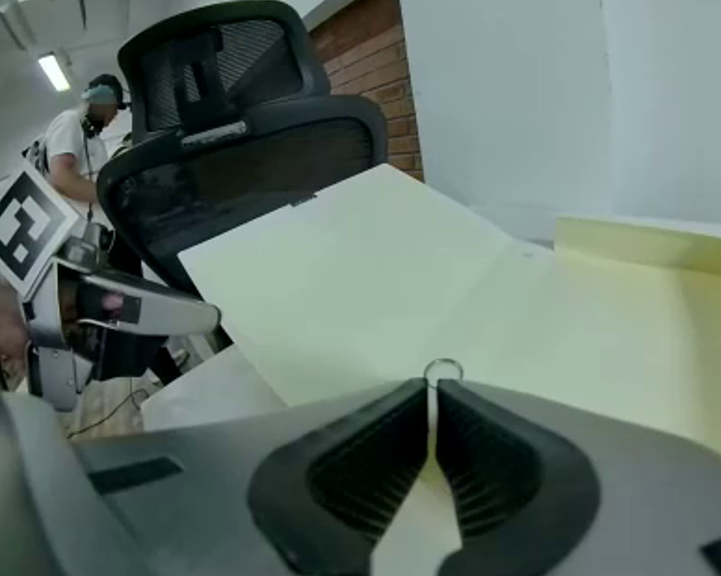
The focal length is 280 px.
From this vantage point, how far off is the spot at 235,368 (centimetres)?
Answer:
27.0 cm
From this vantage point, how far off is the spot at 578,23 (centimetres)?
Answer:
21.4 cm
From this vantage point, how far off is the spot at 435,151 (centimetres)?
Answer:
54.5 cm
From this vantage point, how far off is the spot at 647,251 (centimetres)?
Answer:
18.8 cm
